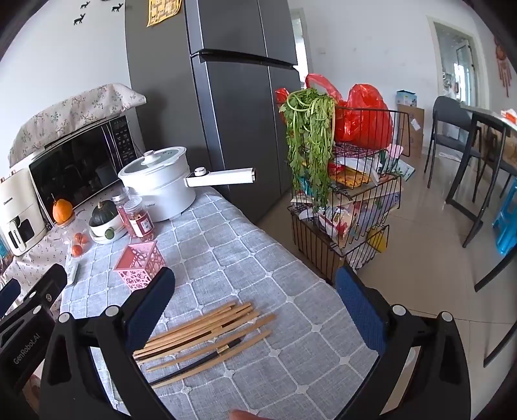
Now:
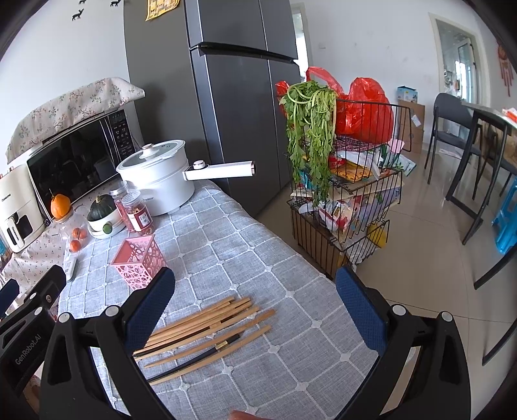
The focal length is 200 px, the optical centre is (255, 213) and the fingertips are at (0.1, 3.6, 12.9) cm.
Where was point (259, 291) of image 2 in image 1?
[260, 296]
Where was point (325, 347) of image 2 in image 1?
[324, 350]
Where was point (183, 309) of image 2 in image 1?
[185, 314]
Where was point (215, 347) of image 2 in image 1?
[217, 351]
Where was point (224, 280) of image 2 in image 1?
[225, 286]
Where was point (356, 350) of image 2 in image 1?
[356, 354]
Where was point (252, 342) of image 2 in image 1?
[253, 346]
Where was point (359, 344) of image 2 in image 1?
[358, 348]
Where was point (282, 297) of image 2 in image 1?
[283, 302]
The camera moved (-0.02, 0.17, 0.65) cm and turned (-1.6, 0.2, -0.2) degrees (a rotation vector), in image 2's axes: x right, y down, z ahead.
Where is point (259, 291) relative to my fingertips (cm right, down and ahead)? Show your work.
Same point in image 1: (260, 296)
Lens distortion: small
Corrected for the turn = (260, 296) rotated by (1.6, -0.2, 0.2) degrees = (259, 290)
Shift in y = 290 − 291 = -1 px, too small to triangulate
Depth by eye ≈ 32.4 cm
Right of the camera ≈ 0.7 cm
Down from the camera ≈ 13.3 cm
From the fingertips = (right, down, depth) − fingertips = (0.7, 13.3, 32.4) − (0.1, 3.6, 12.9) = (0.6, 9.7, 19.5) cm
If I closed now, would that point be between the fingertips? no
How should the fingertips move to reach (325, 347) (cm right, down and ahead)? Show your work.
Same point in image 1: (324, 350)
Lens distortion: too large to triangulate
Depth by eye ≈ 21.8 cm
Right of the camera ≈ 9.7 cm
Down from the camera ≈ 18.5 cm
From the fingertips = (right, down, depth) − fingertips = (9.7, 18.5, 21.8) − (0.1, 3.6, 12.9) = (9.6, 14.9, 8.9) cm
If I closed now, would that point be between the fingertips? no
